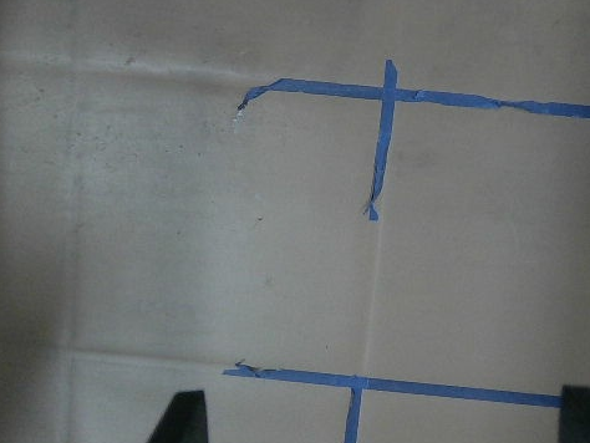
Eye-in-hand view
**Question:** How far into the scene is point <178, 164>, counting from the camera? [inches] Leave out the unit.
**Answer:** 18.7

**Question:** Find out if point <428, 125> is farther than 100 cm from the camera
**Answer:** No

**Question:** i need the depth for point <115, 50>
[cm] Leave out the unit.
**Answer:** 46.4

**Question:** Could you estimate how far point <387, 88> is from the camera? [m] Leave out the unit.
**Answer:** 0.448

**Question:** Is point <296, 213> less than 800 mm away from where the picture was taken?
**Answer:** Yes

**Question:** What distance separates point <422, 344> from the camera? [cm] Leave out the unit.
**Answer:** 47.9

